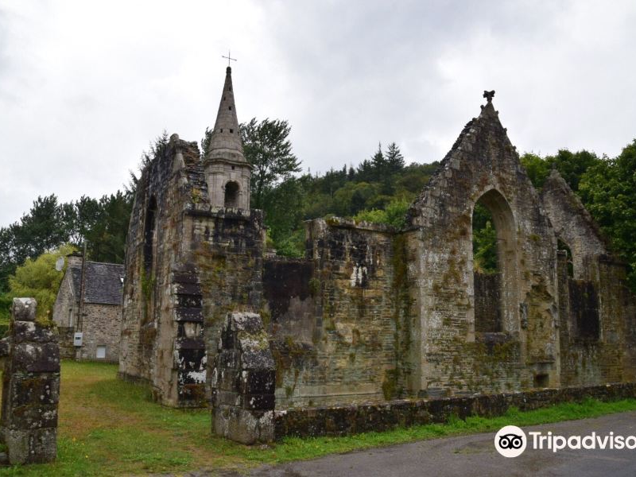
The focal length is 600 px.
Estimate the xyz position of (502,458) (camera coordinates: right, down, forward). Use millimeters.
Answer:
(2581, 3070, 8354)

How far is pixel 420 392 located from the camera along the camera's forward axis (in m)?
14.9

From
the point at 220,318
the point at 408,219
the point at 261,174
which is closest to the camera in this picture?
the point at 220,318

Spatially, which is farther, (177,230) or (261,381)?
(177,230)

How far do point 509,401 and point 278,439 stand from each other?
5.29 metres

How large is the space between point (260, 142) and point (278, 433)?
41.6m

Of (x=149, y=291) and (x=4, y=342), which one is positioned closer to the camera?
(x=149, y=291)

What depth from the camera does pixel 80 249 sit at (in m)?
60.7

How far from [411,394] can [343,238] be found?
4314mm

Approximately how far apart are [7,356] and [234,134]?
26615 mm

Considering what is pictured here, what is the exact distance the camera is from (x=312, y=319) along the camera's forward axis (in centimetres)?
1459

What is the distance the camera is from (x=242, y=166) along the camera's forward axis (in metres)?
33.0

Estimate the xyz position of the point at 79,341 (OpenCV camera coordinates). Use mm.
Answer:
(-12337, 5334, 30904)

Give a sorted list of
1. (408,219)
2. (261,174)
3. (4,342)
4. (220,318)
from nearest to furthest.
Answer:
(220,318) → (408,219) → (4,342) → (261,174)

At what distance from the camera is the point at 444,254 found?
626 inches

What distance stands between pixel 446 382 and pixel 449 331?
1295 mm

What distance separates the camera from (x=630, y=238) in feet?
70.0

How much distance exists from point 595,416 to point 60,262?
3853 centimetres

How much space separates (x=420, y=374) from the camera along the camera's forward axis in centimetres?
1498

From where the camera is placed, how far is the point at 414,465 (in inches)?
306

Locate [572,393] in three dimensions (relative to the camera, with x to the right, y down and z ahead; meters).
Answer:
(5.61, 3.43, 13.23)

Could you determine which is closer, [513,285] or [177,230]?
[177,230]

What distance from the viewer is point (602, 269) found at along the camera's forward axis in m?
21.1
